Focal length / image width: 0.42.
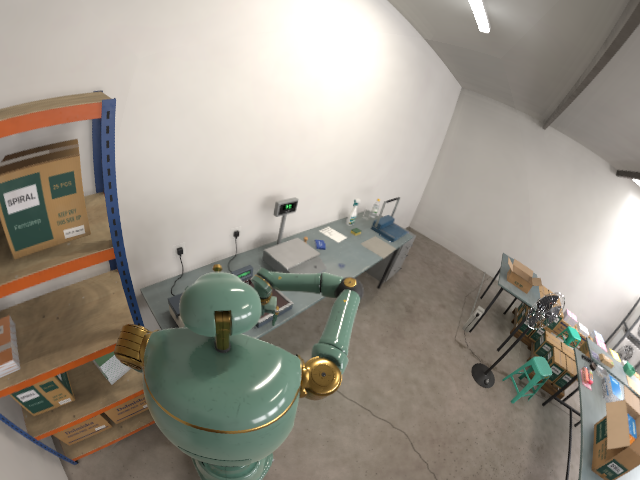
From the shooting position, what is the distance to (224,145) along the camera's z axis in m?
1.27

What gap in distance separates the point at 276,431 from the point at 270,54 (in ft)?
5.05

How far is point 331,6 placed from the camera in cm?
118.6

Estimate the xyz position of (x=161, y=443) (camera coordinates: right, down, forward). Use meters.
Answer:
(-0.991, 1.273, 1.126)

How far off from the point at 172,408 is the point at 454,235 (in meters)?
4.89

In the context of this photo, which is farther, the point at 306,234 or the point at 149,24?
the point at 306,234

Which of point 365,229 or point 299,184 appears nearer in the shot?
point 299,184

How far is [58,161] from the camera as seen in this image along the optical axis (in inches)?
18.29

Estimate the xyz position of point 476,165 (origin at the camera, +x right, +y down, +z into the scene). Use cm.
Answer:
(262.9, -125.2, 386.1)

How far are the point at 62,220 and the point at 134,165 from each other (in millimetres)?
489

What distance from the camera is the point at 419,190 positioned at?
14.328 ft

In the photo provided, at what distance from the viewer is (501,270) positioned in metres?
2.65

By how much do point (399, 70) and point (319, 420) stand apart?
2974mm

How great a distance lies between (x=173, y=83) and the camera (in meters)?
0.89

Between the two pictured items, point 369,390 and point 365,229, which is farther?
point 365,229

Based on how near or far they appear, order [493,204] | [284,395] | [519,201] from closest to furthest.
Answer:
[284,395] < [519,201] < [493,204]

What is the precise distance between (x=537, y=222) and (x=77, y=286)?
5359mm

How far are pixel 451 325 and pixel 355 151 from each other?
2.25m

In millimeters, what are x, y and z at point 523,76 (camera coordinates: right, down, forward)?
(1978, -1589, 1727)

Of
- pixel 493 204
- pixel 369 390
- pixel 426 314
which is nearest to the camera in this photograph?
pixel 369 390

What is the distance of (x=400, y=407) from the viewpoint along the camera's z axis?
70.87 inches

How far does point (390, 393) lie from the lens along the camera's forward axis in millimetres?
1907

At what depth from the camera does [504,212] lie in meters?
3.74
